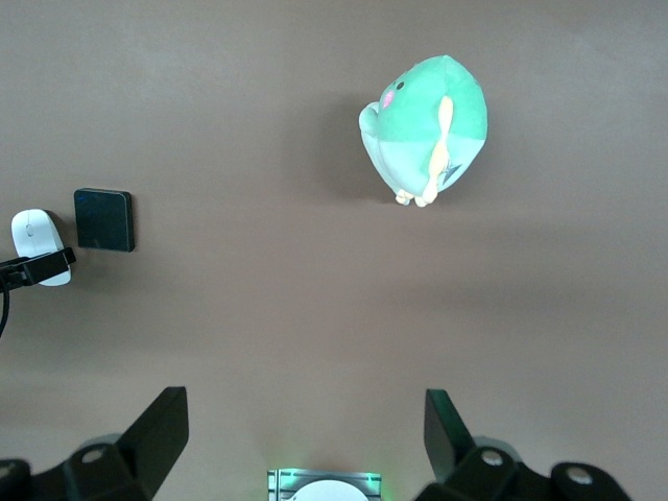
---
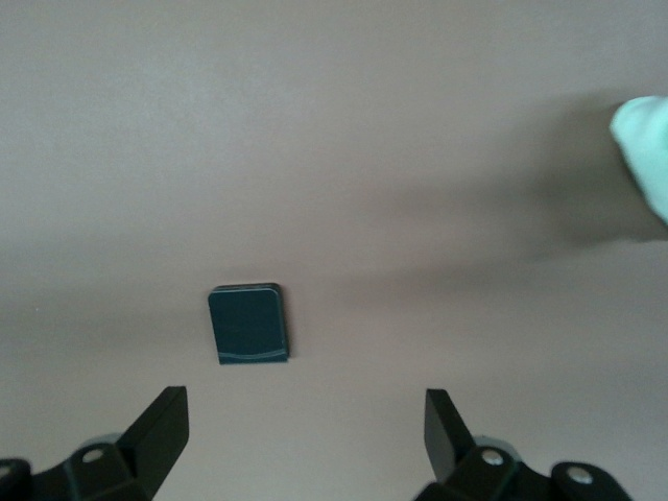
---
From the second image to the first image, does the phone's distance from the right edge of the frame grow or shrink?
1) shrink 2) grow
2)
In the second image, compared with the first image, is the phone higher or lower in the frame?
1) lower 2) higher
1)
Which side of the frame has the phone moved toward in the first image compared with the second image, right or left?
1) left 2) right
1)
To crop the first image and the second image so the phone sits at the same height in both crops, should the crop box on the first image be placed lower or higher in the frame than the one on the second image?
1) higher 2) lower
1)
